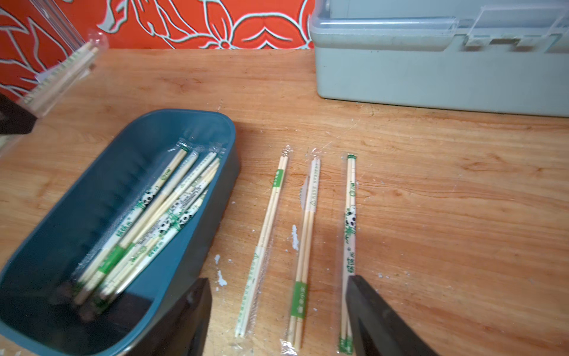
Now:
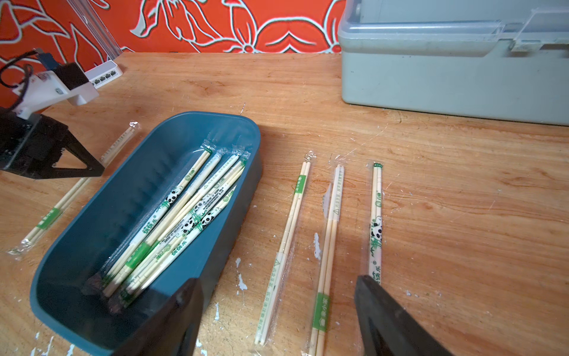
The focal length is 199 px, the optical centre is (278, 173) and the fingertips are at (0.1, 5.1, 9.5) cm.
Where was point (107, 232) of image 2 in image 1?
[77, 238]
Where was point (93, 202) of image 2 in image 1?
[58, 207]
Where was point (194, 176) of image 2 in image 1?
[170, 175]
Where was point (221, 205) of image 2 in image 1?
[199, 203]
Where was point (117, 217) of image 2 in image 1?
[88, 222]
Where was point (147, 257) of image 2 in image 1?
[122, 260]
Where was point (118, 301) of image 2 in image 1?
[91, 308]
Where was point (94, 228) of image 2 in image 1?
[62, 235]
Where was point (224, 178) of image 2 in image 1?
[201, 176]
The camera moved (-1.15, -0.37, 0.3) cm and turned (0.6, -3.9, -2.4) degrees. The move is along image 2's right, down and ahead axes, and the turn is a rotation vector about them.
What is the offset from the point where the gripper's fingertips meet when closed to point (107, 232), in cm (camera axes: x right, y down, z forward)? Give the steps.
Same point in image 1: (77, 238)
Lens distortion: small
Without the rotation = (77, 238) rotated by (-0.6, 3.9, 2.4) degrees = (100, 228)
Parallax in x = 100 − 107 = -7 px, too small to triangulate
Depth by eye ≈ 23.9 cm
Right of the camera ≈ -20.5 cm
Down from the camera ≈ 6.6 cm
Offset = (right, down, depth) − fingertips = (-20.5, 6.6, 23.9) − (0.1, 5.1, 9.5) = (-20.6, 1.5, 14.4) cm
Between the fingers? no
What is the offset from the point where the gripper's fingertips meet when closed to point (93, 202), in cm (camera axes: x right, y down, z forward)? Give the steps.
Same point in image 1: (58, 207)
Lens distortion: small
Without the rotation = (58, 207) rotated by (-0.6, 3.9, 2.4) degrees = (85, 198)
Parallax in x = 85 − 93 = -8 px, too small to triangulate
Depth by eye ≈ 22.5 cm
Right of the camera ≈ -21.0 cm
Down from the camera ≈ 3.1 cm
Offset = (right, down, depth) − fingertips = (-21.0, 3.1, 22.5) − (0.1, 5.1, 9.5) = (-21.1, -2.0, 13.0) cm
Between the fingers? no
